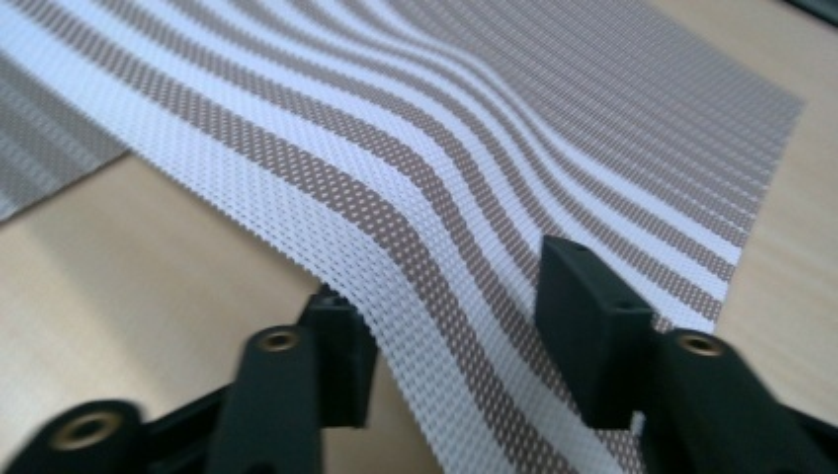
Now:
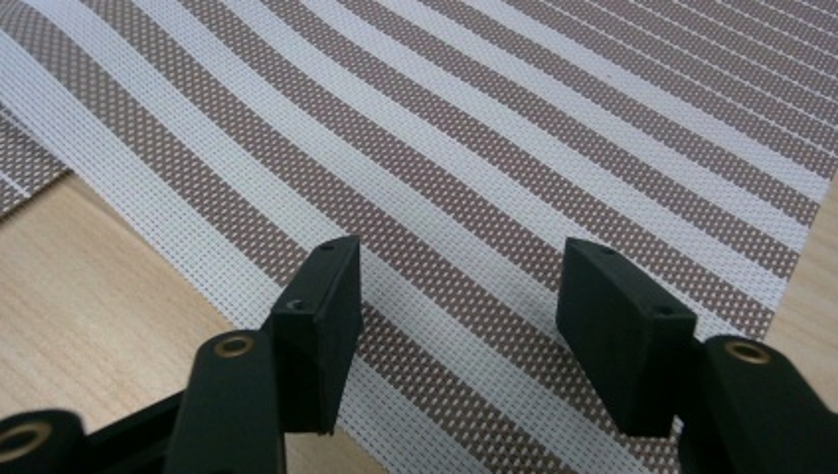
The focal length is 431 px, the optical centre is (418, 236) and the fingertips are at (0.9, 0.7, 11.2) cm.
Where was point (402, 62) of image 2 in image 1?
[389, 86]
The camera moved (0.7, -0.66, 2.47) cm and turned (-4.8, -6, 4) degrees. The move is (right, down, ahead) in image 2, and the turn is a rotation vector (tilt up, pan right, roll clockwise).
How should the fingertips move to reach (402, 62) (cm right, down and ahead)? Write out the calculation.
Match in image 1: (389, 86)
Lens distortion: small
With the camera's turn undone = (389, 86) rotated by (4.8, 6, -4) degrees = (422, 46)
Parallax in x = 422 - 402 = 20 px
Pixels from centre = 422 - 418 = 4 px
Depth = (focal length * move right - pixels from centre * move ahead) / parallax = (431 * 0.7 - 4 * 2.47) / 20 = (301.7 - 9.88) / 20 = 291.82 / 20 = 14.6 cm
Right of the camera = (x - centre x) * depth / focal length = (402 - 418) * 14.6 / 431 = -0.5 cm
Down from the camera = (y - centre y) * depth / focal length = (62 - 236) * 14.6 / 431 = -5.9 cm
From the fingertips = (right, down, depth) - fingertips = (-0.5, -5.9, 14.6) - (0.9, 0.7, 11.2) = (-1.4, -6.6, 3.4) cm
Between the fingers? no
